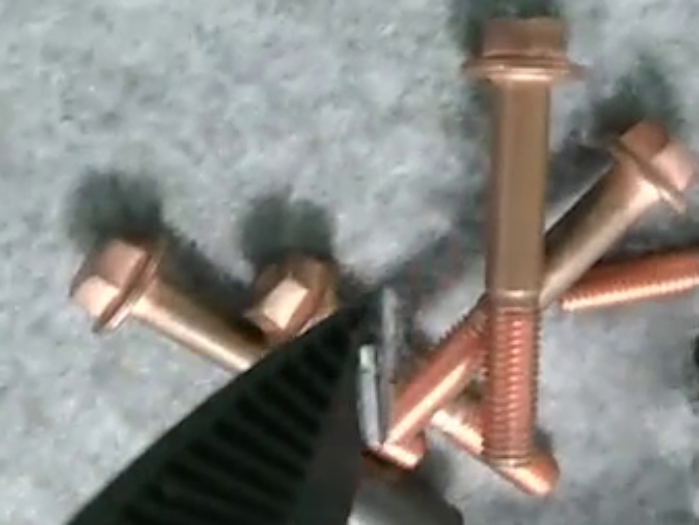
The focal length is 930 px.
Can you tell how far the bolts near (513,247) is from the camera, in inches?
6.0
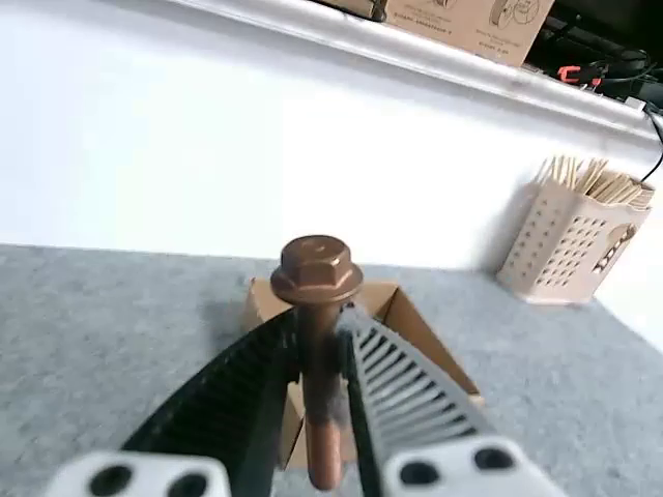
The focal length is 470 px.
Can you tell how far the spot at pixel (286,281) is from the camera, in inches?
4.2
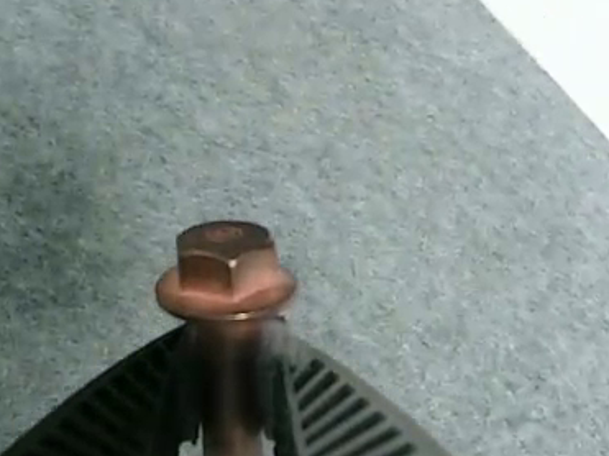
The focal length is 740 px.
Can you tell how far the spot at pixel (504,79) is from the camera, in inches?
19.3
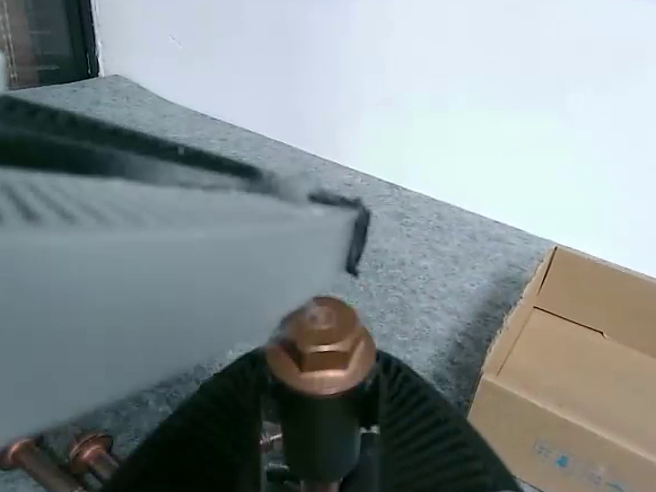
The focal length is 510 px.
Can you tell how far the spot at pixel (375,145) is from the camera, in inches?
20.1
